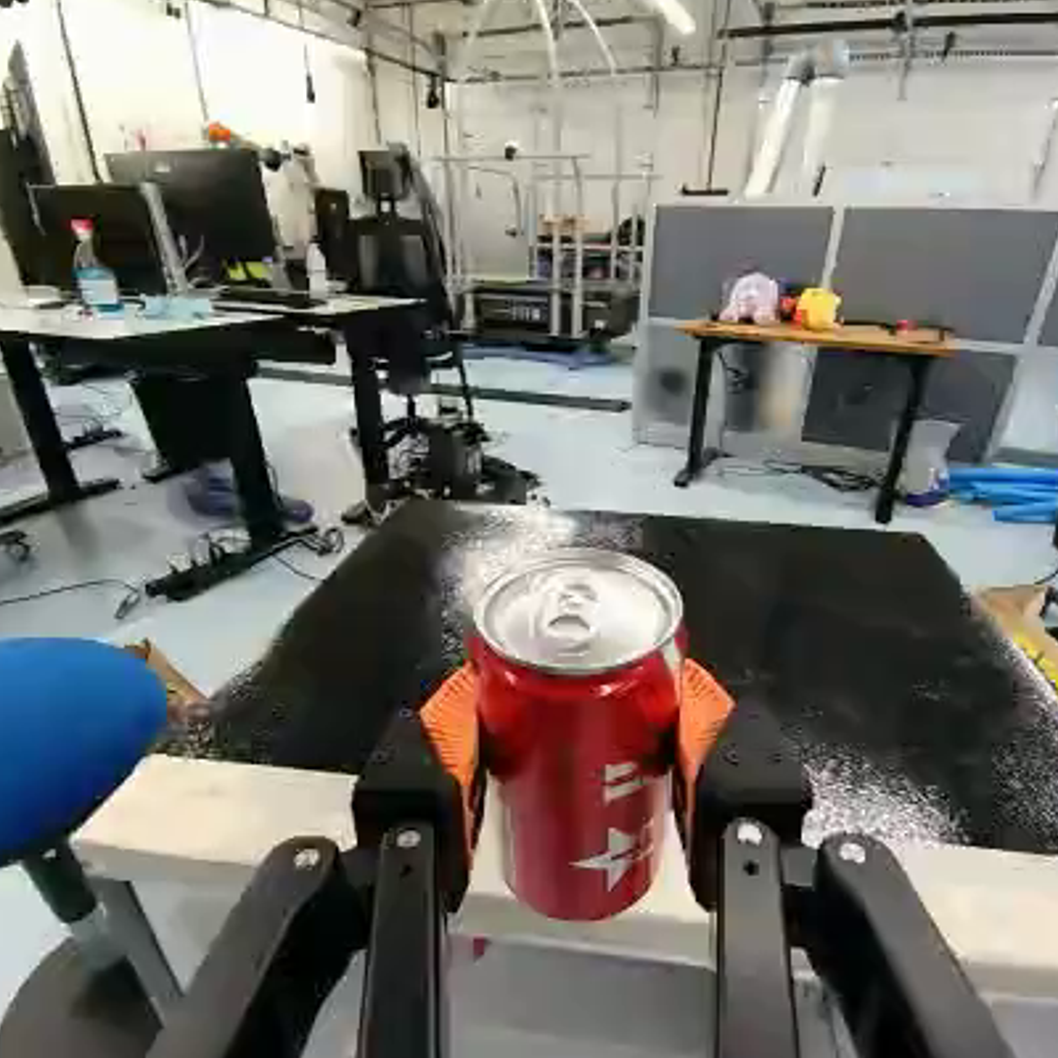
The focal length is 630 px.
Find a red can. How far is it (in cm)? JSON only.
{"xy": [580, 625], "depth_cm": 17.2}
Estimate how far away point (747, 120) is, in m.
6.138
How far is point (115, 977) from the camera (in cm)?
85.6
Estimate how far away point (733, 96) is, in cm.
608.7
